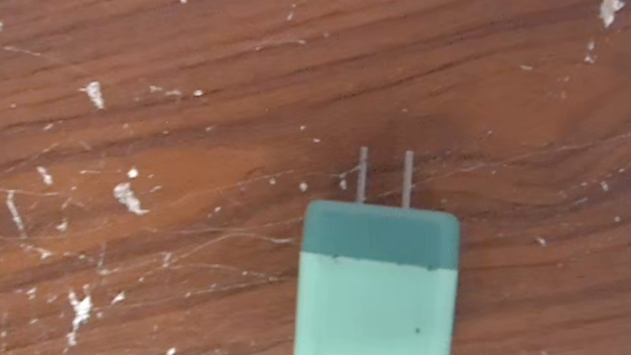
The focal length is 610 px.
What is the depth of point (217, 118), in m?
0.212
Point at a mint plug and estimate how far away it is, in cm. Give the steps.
Position in the image: (377, 304)
Edges: (298, 266), (457, 281)
Size in pixels = √((457 − 298)² + (281 − 266)²) = 160 px
True size ≈ 4.2 cm
Depth = focal length × true size / size in pixels = 610 × 4.2 / 160 = 16.0 cm
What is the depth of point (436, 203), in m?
0.192
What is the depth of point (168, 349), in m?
0.200
